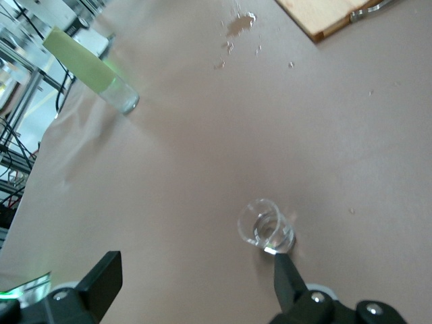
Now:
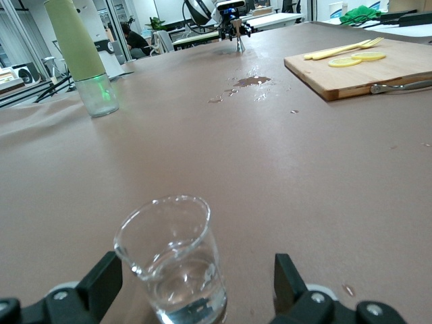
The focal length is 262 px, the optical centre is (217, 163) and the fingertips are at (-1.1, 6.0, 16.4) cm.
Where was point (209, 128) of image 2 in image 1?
[231, 103]
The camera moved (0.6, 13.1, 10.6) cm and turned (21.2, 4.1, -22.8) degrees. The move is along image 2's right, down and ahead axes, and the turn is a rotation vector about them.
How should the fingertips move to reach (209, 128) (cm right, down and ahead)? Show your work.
In image 1: (231, 103)
Lens distortion: small
With the camera's turn undone = (231, 103) rotated by (-21.2, -4.1, 22.8) degrees = (215, 205)
Disparity in y = 205 - 128 = 77 px
Pixels from centre = 205 - 163 = 42 px
Depth = (focal length * move down - pixels from centre * move ahead) / disparity = (262 * 13.1 - 42 * 10.6) / 77 = (3432.2 - 445.2) / 77 = 2987 / 77 = 38.8 cm
Right of the camera = (x - centre x) * depth / focal length = (209 - 217) * 38.8 / 262 = -1.2 cm
Down from the camera = (y - centre y) * depth / focal length = (128 - 163) * 38.8 / 262 = -5.2 cm
Offset = (right, down, depth) - fingertips = (-1.2, -5.2, 38.8) - (-1.1, 6.0, 16.4) = (-0.1, -11.2, 22.4) cm
Would closing now pinch that exact spot? no
